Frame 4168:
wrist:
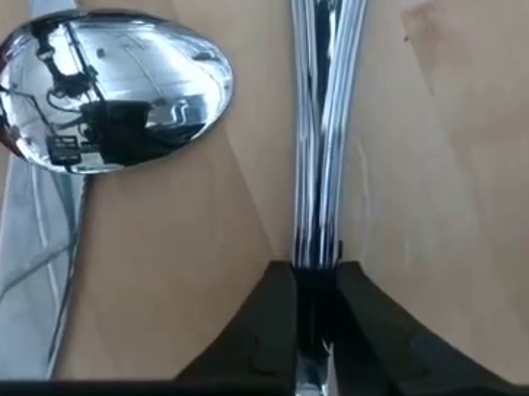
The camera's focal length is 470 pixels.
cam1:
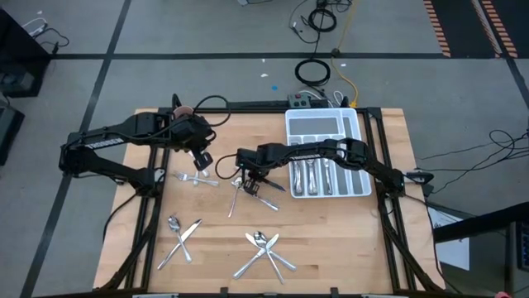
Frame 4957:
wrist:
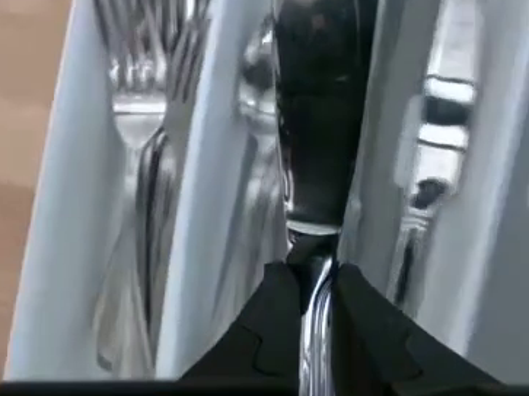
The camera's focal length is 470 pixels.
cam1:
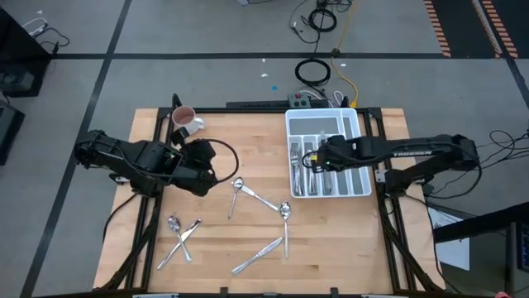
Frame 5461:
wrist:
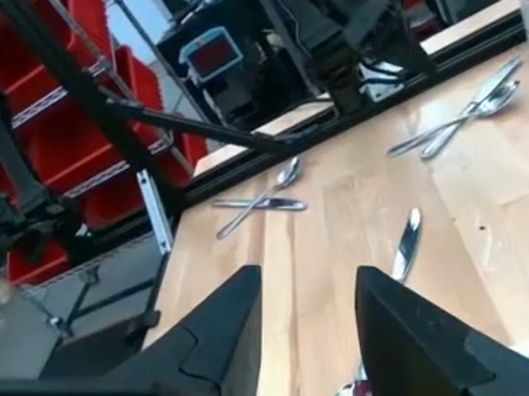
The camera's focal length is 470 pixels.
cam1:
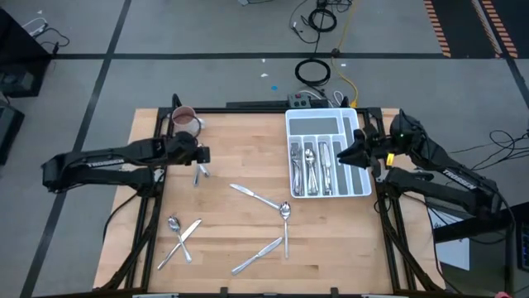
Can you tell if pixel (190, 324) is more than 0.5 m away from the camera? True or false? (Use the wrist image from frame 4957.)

false

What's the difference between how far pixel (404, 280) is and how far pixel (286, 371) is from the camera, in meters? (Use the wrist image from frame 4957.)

The range offset of pixel (404, 280) beyond pixel (286, 371) is 0.151 m.

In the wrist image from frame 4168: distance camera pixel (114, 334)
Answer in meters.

The range from the camera to pixel (114, 334) is 0.090 m.

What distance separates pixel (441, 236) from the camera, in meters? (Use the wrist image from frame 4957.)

Measured from the camera, pixel (441, 236) is 0.209 m away.

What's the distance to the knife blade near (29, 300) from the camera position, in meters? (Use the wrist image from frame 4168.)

From the look of it, the knife blade near (29, 300) is 0.090 m from the camera.

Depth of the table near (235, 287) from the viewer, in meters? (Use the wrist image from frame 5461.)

The depth at the table near (235, 287) is 0.089 m.

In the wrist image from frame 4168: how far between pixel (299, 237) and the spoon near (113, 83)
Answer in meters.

In the real scene, pixel (299, 237) and the spoon near (113, 83) are separated by 0.043 m, point to point.

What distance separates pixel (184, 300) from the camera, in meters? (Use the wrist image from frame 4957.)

Pixel (184, 300) has a depth from the camera of 0.212 m.

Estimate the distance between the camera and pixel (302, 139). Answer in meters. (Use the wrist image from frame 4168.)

The depth at pixel (302, 139) is 0.083 m.

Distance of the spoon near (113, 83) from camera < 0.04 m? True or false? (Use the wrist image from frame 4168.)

false

